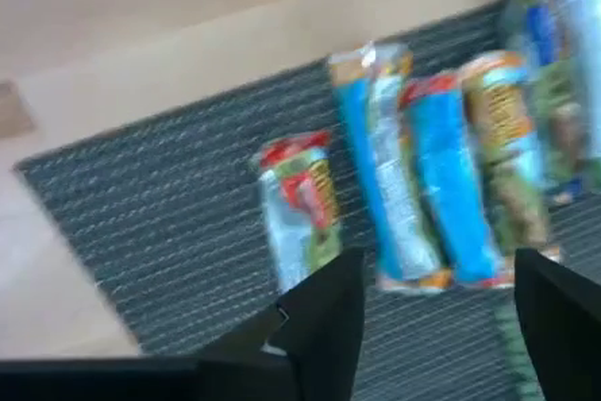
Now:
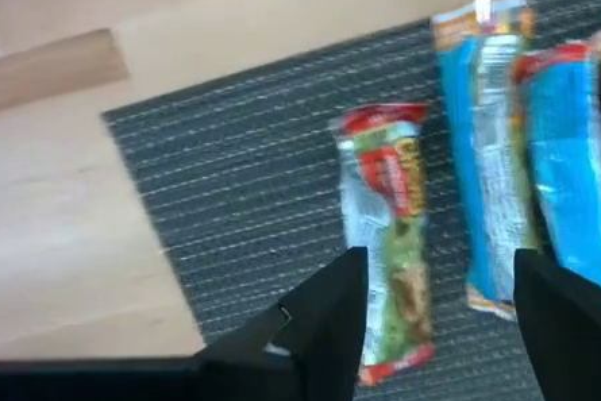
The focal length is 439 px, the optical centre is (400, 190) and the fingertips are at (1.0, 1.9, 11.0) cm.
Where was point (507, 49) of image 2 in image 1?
[392, 86]
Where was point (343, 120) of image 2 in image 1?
[263, 153]
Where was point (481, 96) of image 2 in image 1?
[376, 124]
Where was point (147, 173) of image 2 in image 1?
[72, 214]
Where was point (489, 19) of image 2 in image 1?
[375, 62]
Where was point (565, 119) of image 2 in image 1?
[441, 136]
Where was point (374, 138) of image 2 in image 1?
[292, 166]
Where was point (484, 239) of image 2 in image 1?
[389, 234]
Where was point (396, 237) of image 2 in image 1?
[318, 242]
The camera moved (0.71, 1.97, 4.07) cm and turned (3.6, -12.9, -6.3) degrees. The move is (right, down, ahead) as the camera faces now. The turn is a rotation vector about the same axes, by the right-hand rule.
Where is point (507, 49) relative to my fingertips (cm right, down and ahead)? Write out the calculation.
In image 1: (392, 86)
Lens distortion: small
Corrected for the turn = (392, 86) rotated by (-3.6, 12.9, 6.3) degrees = (502, 118)
Disparity in y = 118 - 49 = 69 px
Pixels from centre = 118 - 190 = -72 px
Depth = (focal length × move down - pixels from centre × move ahead) / disparity = (439 × 1.97 - (-72) × 4.07) / 69 = (864.83 - (-293.04)) / 69 = 1157.87 / 69 = 16.8 cm
Right of the camera = (x - centre x) × depth / focal length = (507 - 400) × 16.8 / 439 = 4.1 cm
Down from the camera = (y - centre y) × depth / focal length = (49 - 190) × 16.8 / 439 = -5.4 cm
From the fingertips = (right, down, depth) - fingertips = (4.1, -5.4, 16.8) - (1.0, 1.9, 11.0) = (3.1, -7.3, 5.8) cm
If I closed now, would that point be between the fingertips? no
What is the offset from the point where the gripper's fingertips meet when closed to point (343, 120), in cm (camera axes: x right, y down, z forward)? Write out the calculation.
In image 1: (263, 153)
Lens distortion: small
Corrected for the turn = (263, 153) rotated by (-3.6, 12.9, 6.3) degrees = (369, 173)
Disparity in y = 173 - 120 = 53 px
Pixels from centre = 173 - 190 = -17 px
Depth = (focal length × move down - pixels from centre × move ahead) / disparity = (439 × 1.97 - (-17) × 4.07) / 53 = (864.83 - (-69.19)) / 53 = 934.02 / 53 = 17.6 cm
Right of the camera = (x - centre x) × depth / focal length = (343 - 400) × 17.6 / 439 = -2.3 cm
Down from the camera = (y - centre y) × depth / focal length = (120 - 190) × 17.6 / 439 = -2.8 cm
From the fingertips = (right, down, depth) - fingertips = (-2.3, -2.8, 17.6) - (1.0, 1.9, 11.0) = (-3.3, -4.7, 6.6) cm
If I closed now, would that point be between the fingertips? no
